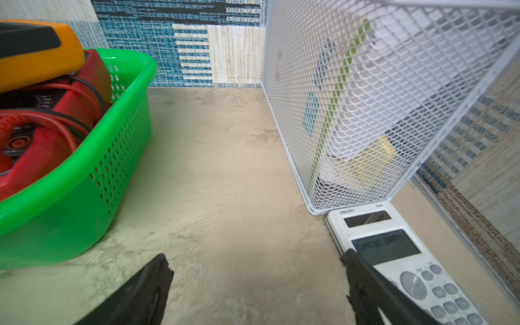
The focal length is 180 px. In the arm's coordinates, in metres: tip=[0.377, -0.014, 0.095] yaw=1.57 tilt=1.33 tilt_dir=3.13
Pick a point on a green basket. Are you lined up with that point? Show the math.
Green basket: at (57, 217)
Going straight down, the gripper lands at: (253, 309)
Gap right in the picture ≈ -0.135 m
Gap up in the picture ≈ 0.030 m
Picture right, in the arm's axes = (cos(yaw), sin(yaw)) = (cos(1.57), sin(1.57)) = (0.001, 1.000)
Picture up, in the arm's axes = (-sin(yaw), cos(yaw)) = (-1.000, 0.001)
Move = gap right * picture right + gap up * picture up = -0.135 * (0.001, 1.000) + 0.030 * (-1.000, 0.001) = (-0.030, -0.135) m
Goal = tip + move = (0.377, -0.014) + (-0.030, -0.135) = (0.347, -0.149) m
Distance to move = sqrt((-0.030)^2 + (-0.135)^2) = 0.138 m
Lined up (within 0.02 m)? 0.138 >= 0.02, so no
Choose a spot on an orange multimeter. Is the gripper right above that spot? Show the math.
Orange multimeter: at (42, 53)
Going straight down, the gripper lands at: (253, 309)
Gap right in the picture ≈ -0.168 m
Gap up in the picture ≈ 0.114 m
Picture right, in the arm's axes = (cos(yaw), sin(yaw)) = (cos(1.57), sin(1.57)) = (0.001, 1.000)
Picture up, in the arm's axes = (-sin(yaw), cos(yaw)) = (-1.000, 0.001)
Move = gap right * picture right + gap up * picture up = -0.168 * (0.001, 1.000) + 0.114 * (-1.000, 0.001) = (-0.114, -0.168) m
Goal = tip + move = (0.377, -0.014) + (-0.114, -0.168) = (0.263, -0.182) m
Distance to move = sqrt((-0.114)^2 + (-0.168)^2) = 0.203 m
Lined up (within 0.02 m)? 0.203 >= 0.02, so no
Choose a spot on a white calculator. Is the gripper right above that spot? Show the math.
White calculator: at (369, 228)
Going straight down, the gripper lands at: (253, 309)
Gap right in the picture ≈ 0.115 m
Gap up in the picture ≈ 0.061 m
Picture right, in the arm's axes = (cos(yaw), sin(yaw)) = (cos(1.57), sin(1.57)) = (0.001, 1.000)
Picture up, in the arm's axes = (-sin(yaw), cos(yaw)) = (-1.000, 0.001)
Move = gap right * picture right + gap up * picture up = 0.115 * (0.001, 1.000) + 0.061 * (-1.000, 0.001) = (-0.061, 0.115) m
Goal = tip + move = (0.377, -0.014) + (-0.061, 0.115) = (0.316, 0.101) m
Distance to move = sqrt((-0.061)^2 + 0.115^2) = 0.130 m
Lined up (within 0.02 m)? 0.130 >= 0.02, so no
